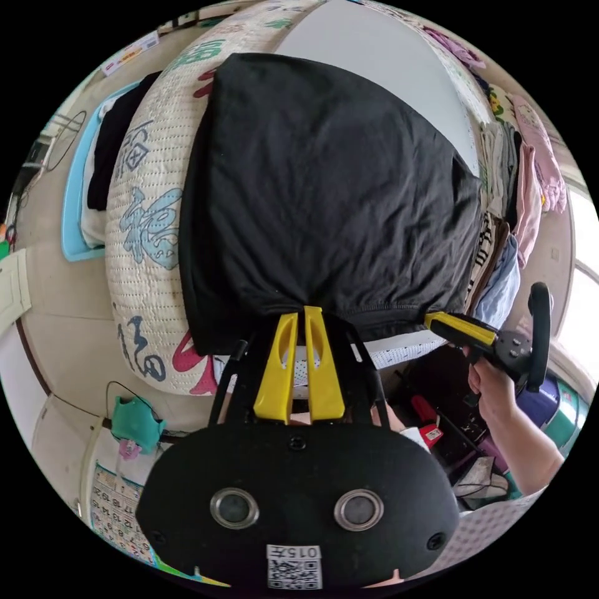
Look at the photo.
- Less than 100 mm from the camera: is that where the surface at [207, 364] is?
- No
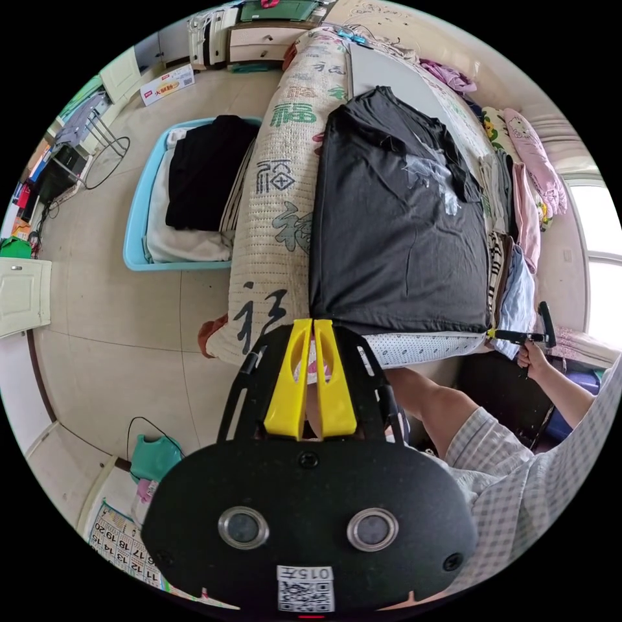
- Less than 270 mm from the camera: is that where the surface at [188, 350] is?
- No
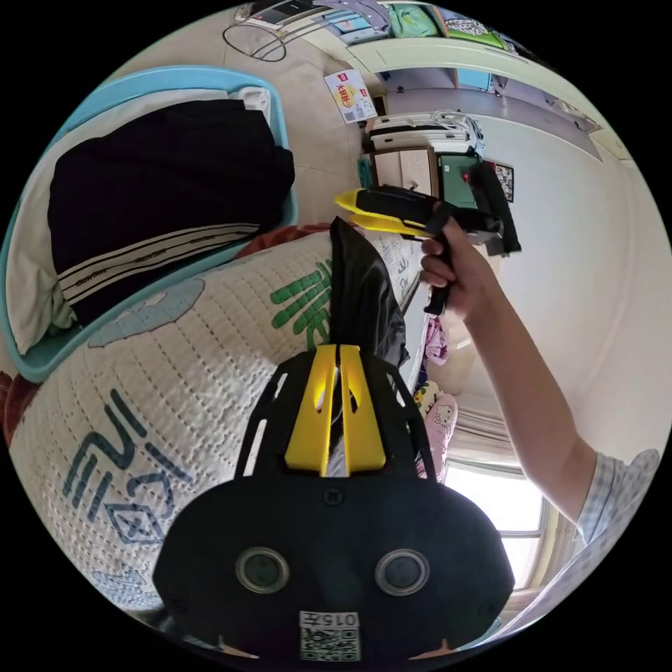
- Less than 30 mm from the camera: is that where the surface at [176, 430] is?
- No
